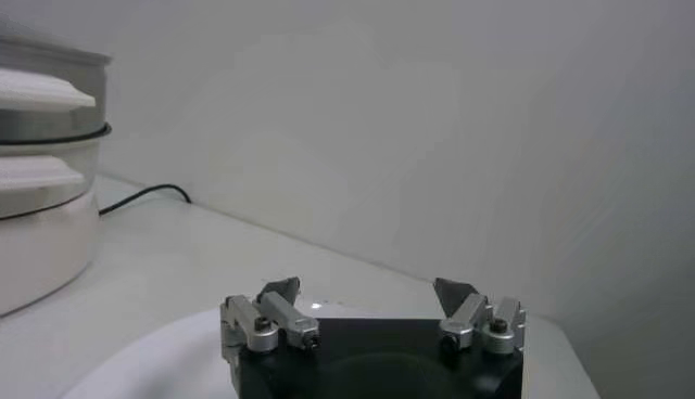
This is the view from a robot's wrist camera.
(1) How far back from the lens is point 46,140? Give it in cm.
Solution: 26.7 centimetres
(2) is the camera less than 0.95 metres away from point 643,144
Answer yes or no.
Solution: yes
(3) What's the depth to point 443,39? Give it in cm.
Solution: 46.0 centimetres
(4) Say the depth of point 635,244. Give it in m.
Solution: 0.441 metres
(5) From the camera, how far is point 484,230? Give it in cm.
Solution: 49.0 centimetres
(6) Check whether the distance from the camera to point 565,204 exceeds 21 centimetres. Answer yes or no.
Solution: yes
